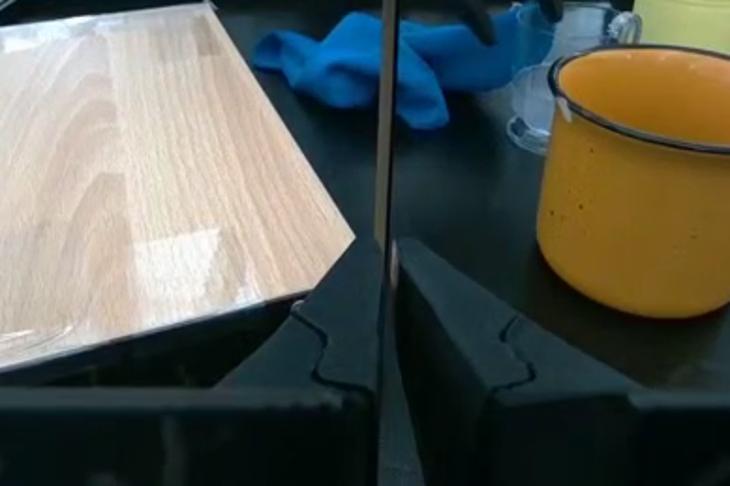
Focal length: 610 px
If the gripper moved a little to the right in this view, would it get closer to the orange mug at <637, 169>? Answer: yes
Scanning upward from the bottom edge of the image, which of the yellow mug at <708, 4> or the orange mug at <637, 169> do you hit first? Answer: the orange mug
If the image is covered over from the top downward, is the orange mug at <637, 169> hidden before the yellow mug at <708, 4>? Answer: no
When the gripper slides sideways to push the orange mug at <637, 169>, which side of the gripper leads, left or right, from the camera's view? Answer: right
